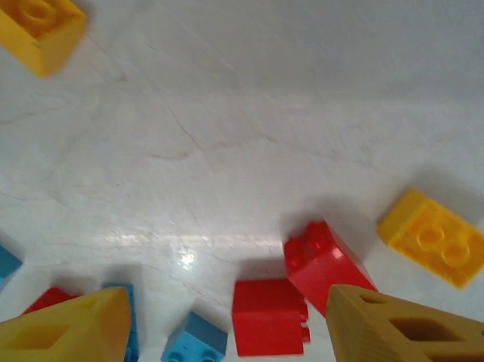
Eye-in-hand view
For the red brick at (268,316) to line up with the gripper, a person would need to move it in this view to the left.
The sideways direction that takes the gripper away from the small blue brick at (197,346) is right.
